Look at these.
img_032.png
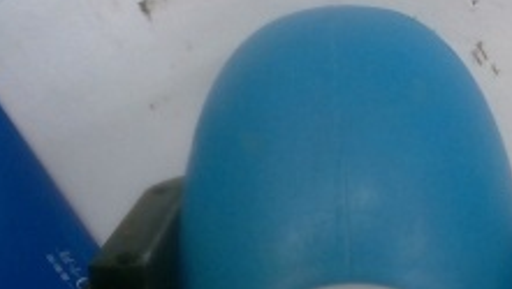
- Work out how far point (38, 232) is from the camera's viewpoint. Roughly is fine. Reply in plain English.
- Relative to the camera, point (38, 232) sits at a depth of 0.22 metres.
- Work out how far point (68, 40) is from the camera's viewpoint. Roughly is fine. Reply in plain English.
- The picture puts point (68, 40) at a depth of 0.24 metres.
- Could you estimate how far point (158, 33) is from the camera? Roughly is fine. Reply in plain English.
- The estimated depth of point (158, 33) from the camera is 0.23 metres.
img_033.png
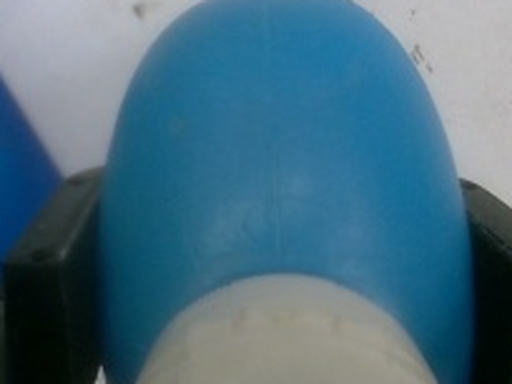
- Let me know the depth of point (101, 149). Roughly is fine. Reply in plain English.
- Point (101, 149) appears at a camera distance of 0.29 metres.
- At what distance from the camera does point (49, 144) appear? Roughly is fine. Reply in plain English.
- From where the picture was taken, point (49, 144) is about 0.29 metres away.
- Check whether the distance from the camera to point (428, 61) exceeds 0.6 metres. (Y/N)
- N
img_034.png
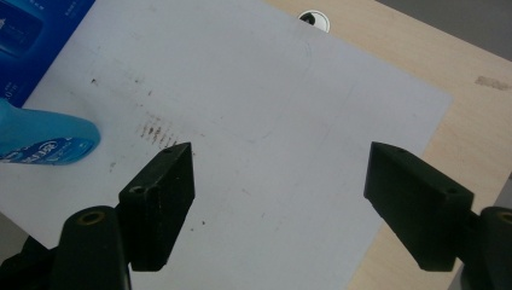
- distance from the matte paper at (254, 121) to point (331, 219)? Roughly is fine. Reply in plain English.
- A straight line from the matte paper at (254, 121) to point (331, 219) would be 0.18 metres long.
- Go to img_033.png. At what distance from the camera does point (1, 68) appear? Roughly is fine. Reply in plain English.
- The z-distance from the camera to point (1, 68) is 0.29 metres.
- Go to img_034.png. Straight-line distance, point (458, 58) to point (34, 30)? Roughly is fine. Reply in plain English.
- From point (458, 58) to point (34, 30) it is 0.63 metres.
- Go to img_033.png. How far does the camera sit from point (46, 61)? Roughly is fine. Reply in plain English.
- Point (46, 61) sits 0.29 metres from the camera.
